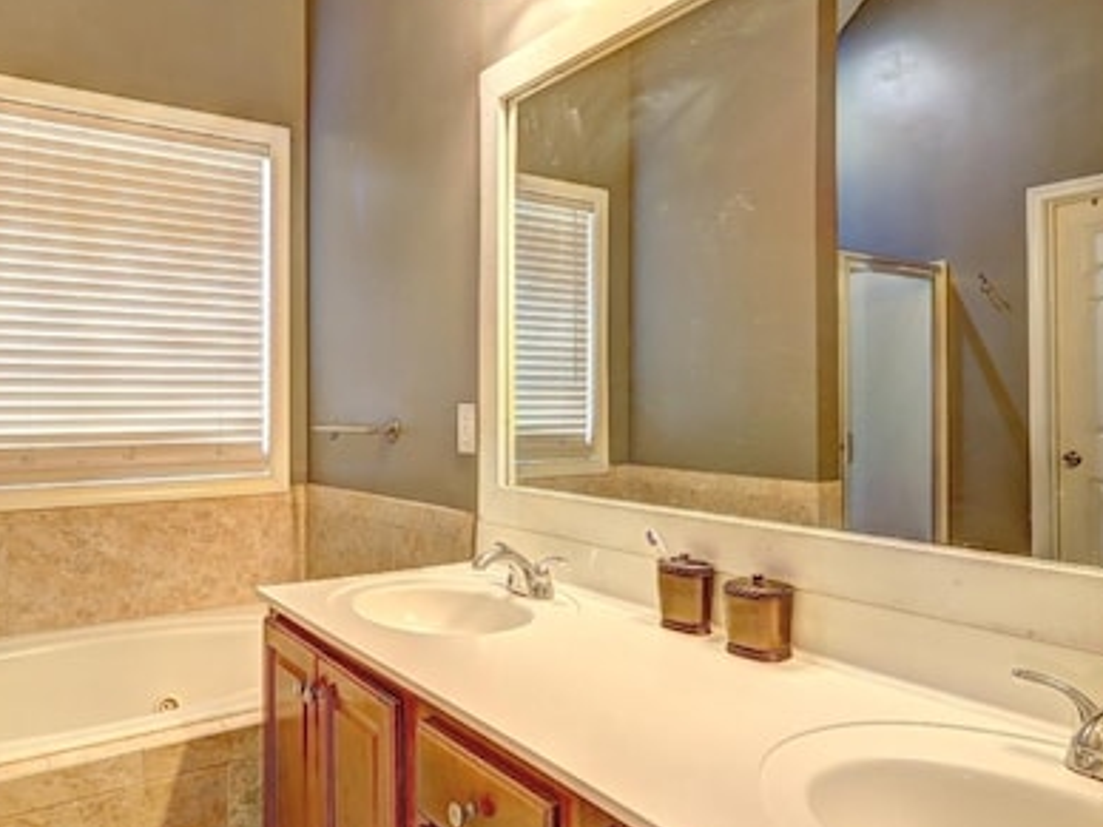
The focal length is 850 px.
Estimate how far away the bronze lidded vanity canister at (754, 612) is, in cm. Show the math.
Endpoints: (759, 574), (759, 661)
Actual size ≈ 13.3 cm
Size in the image = 661 - 574 = 87 px
Distance = focal length · actual size / size in the image = 850 · 13.3 / 87 = 129.9 cm
